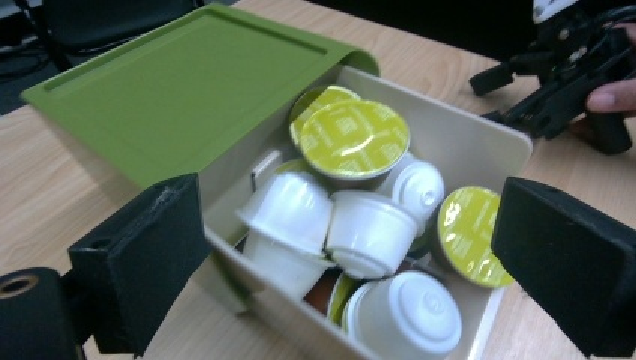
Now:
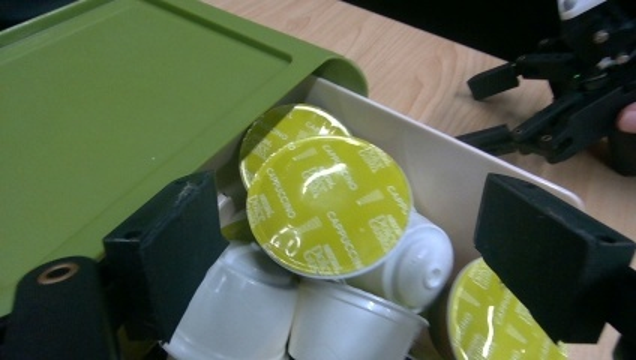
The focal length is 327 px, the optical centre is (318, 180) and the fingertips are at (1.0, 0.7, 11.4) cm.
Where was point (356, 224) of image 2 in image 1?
[372, 148]
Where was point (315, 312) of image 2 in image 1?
[346, 214]
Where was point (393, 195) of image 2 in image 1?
[397, 133]
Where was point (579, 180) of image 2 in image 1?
[567, 159]
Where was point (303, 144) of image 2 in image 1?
[336, 106]
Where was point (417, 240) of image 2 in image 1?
[417, 172]
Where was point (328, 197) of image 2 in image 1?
[354, 134]
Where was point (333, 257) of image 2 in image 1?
[358, 166]
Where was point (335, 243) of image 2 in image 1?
[359, 159]
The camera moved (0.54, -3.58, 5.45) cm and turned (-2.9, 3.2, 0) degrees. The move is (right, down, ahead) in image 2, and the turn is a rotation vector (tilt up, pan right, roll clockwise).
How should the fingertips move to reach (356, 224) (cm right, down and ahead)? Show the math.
Match in image 1: (372, 148)
Lens distortion: small
Without the rotation = (372, 148) rotated by (2.9, -3.2, 0) degrees = (354, 131)
Parallax in y = 131 - 224 = -93 px
Pixels from centre = 131 - 180 = -49 px
Depth = (focal length · move down - pixels from centre · move ahead) / parallax = (327 · (-3.58) - (-49) · 5.45) / (-93) = (-1170.66 - (-267.05)) / (-93) = -903.61 / (-93) = 9.7 cm
Right of the camera = (x - centre x) · depth / focal length = (356 - 318) · 9.7 / 327 = 1.1 cm
Down from the camera = (y - centre y) · depth / focal length = (224 - 180) · 9.7 / 327 = 1.3 cm
From the fingertips = (right, down, depth) - fingertips = (1.1, 1.3, 9.7) - (1.0, 0.7, 11.4) = (0.1, 0.6, -1.7) cm
Would closing now pinch that exact spot? yes
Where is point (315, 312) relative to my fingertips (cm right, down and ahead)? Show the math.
Match in image 1: (346, 214)
Lens distortion: small
Without the rotation = (346, 214) rotated by (2.9, -3.2, 0) degrees = (328, 197)
Parallax in y = 197 - 312 = -115 px
Pixels from centre = 197 - 180 = 17 px
Depth = (focal length · move down - pixels from centre · move ahead) / parallax = (327 · (-3.58) - 17 · 5.45) / (-115) = (-1170.66 - 92.65) / (-115) = -1263.31 / (-115) = 11.0 cm
Right of the camera = (x - centre x) · depth / focal length = (315 - 318) · 11.0 / 327 = -0.1 cm
Down from the camera = (y - centre y) · depth / focal length = (312 - 180) · 11.0 / 327 = 4.4 cm
From the fingertips = (right, down, depth) - fingertips = (-0.1, 4.4, 11.0) - (1.0, 0.7, 11.4) = (-1.1, 3.7, -0.4) cm
Would closing now pinch that exact spot? no
